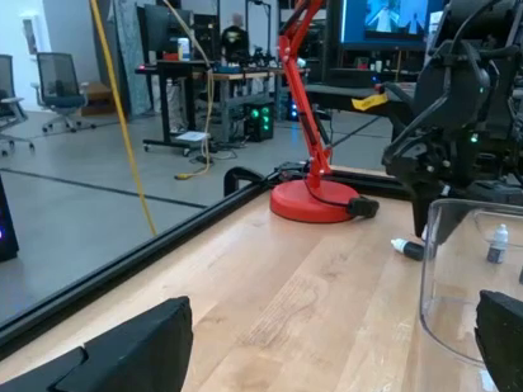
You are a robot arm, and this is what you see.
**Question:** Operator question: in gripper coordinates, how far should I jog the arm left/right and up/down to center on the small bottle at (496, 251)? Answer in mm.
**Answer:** You'd move 226 millimetres right and 128 millimetres down.

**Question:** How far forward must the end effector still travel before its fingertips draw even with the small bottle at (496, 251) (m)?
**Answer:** Estimated 0.34 metres.

